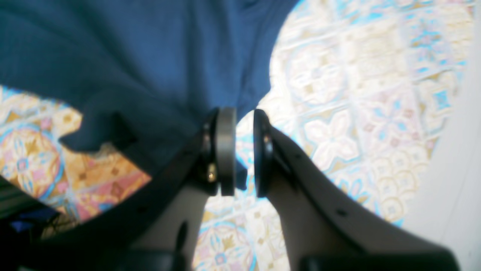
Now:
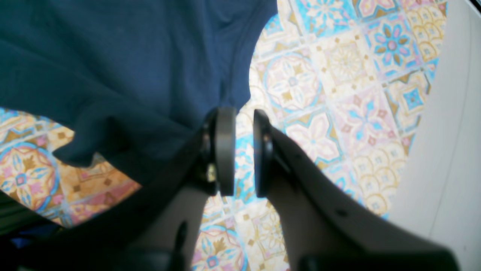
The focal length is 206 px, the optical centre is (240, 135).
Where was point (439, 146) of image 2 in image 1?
[462, 151]
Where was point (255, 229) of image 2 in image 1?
[266, 228]
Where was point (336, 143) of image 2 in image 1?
[357, 143]
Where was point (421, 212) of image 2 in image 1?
[436, 218]
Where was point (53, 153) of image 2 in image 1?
[58, 139]
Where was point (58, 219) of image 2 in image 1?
[63, 209]
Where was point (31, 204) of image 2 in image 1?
[33, 191]
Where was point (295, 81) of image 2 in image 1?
[319, 73]
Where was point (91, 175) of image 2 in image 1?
[98, 164]
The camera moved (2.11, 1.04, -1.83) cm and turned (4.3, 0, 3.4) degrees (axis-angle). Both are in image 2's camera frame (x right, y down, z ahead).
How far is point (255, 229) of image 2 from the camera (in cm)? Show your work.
Same point in image 1: (266, 228)
Lens distortion: small
With the camera's turn undone = (266, 228) rotated by (-4.3, 0, -3.4) degrees = (273, 245)
Parallax in x = 273 - 255 = 18 px
Pixels from centre = 273 - 240 = 33 px
Depth = (focal length * move right - pixels from centre * move ahead) / parallax = (206 * 2.11 - 33 * (-1.83)) / 18 = (434.66 - (-60.39)) / 18 = 495.05 / 18 = 27.5 cm
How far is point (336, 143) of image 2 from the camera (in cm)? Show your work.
Same point in image 1: (357, 143)
Lens distortion: small
With the camera's turn undone = (357, 143) rotated by (-4.3, 0, -3.4) degrees = (358, 152)
Parallax in x = 358 - 336 = 22 px
Pixels from centre = 358 - 240 = 118 px
Depth = (focal length * move right - pixels from centre * move ahead) / parallax = (206 * 2.11 - 118 * (-1.83)) / 22 = (434.66 - (-215.94)) / 22 = 650.6 / 22 = 29.6 cm
